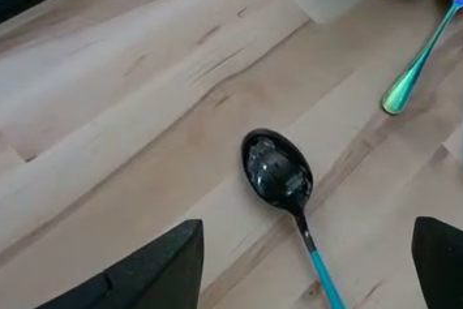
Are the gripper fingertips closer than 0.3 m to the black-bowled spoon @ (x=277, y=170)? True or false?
true
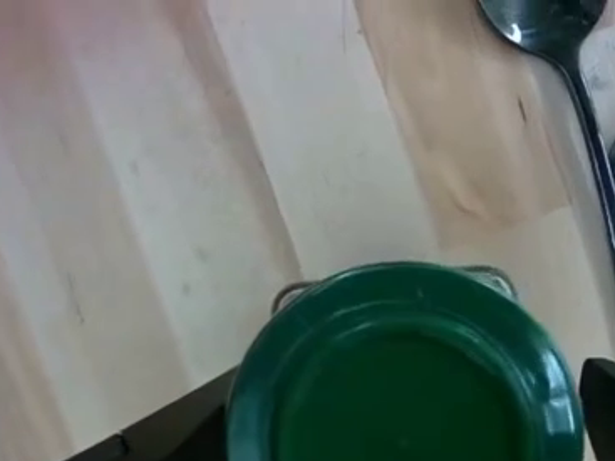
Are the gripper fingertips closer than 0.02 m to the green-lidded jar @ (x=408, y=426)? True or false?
false
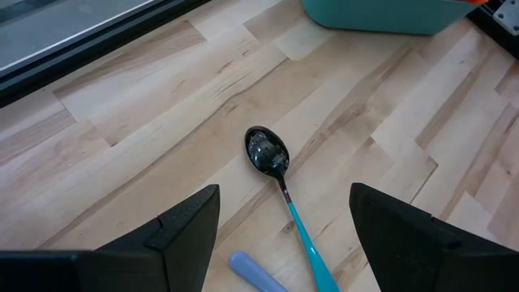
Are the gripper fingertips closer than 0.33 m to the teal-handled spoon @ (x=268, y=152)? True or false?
true
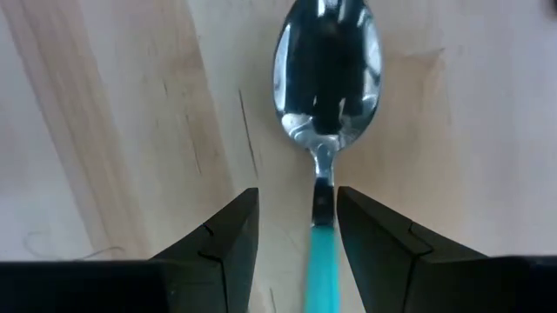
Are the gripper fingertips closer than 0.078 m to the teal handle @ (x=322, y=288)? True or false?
true
